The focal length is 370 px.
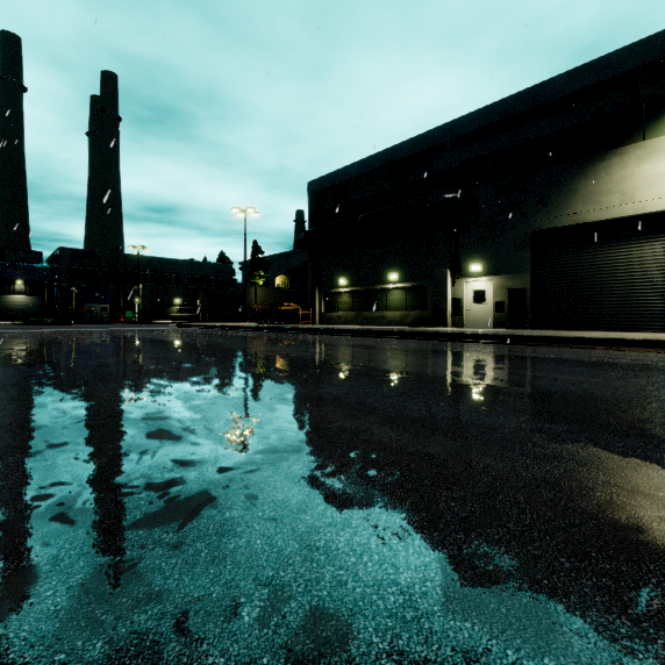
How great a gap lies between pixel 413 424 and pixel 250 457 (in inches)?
49.9

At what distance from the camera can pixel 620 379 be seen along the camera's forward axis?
16.0 ft

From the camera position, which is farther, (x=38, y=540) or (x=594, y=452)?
(x=594, y=452)

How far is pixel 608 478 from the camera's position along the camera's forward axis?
1.91 meters

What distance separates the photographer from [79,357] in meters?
7.62

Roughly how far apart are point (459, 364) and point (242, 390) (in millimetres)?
3920

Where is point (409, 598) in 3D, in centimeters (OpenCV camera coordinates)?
(23, 77, 111)

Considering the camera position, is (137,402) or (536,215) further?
(536,215)

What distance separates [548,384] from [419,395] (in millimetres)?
1852

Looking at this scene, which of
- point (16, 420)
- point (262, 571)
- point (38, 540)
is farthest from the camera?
point (16, 420)

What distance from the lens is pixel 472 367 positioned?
6.01 metres

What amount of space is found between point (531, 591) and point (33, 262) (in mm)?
72400

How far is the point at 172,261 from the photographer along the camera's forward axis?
5957cm

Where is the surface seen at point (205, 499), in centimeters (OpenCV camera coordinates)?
(-57, 75, 170)

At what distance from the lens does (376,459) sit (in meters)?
2.16

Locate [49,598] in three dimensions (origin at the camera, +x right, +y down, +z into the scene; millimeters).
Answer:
(-821, 770, 1118)

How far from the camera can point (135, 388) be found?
428 centimetres

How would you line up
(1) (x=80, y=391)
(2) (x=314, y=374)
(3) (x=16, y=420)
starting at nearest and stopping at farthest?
(3) (x=16, y=420) → (1) (x=80, y=391) → (2) (x=314, y=374)

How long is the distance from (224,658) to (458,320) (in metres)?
19.9

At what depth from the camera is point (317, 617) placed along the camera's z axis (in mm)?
1042

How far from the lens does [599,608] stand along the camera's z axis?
1068 mm

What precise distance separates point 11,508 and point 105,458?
0.56m

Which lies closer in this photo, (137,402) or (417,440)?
(417,440)
